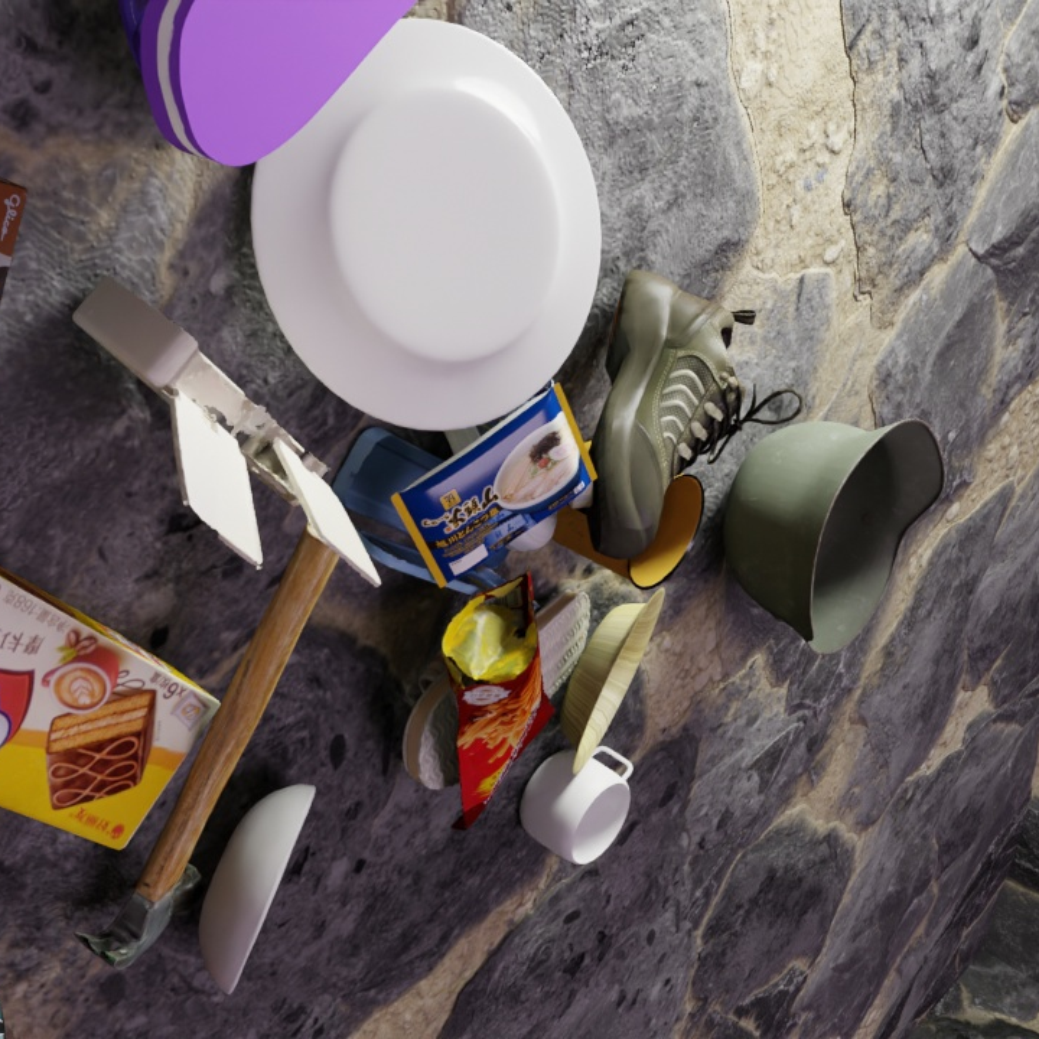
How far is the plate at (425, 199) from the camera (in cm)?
79.2
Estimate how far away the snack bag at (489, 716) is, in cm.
99.7
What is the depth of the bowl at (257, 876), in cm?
91.9
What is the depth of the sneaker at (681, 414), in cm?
99.5
